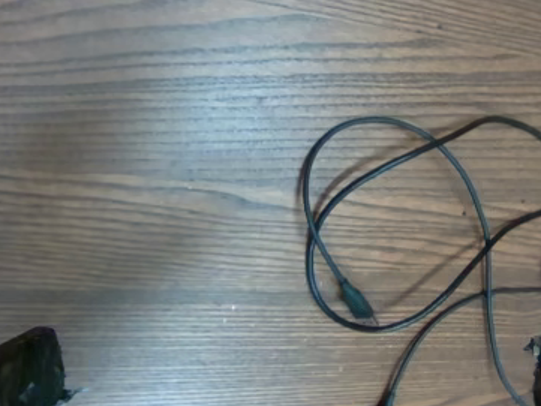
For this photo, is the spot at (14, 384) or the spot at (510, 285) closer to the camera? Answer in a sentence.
The spot at (14, 384) is closer to the camera.
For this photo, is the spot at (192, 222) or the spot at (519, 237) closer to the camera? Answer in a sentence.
The spot at (192, 222) is closer to the camera.
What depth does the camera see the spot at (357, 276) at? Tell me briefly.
361 millimetres, roughly.
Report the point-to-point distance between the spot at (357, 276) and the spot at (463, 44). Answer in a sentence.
They're about 195 millimetres apart.
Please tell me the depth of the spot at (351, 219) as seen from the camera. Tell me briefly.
Roughly 354 millimetres.
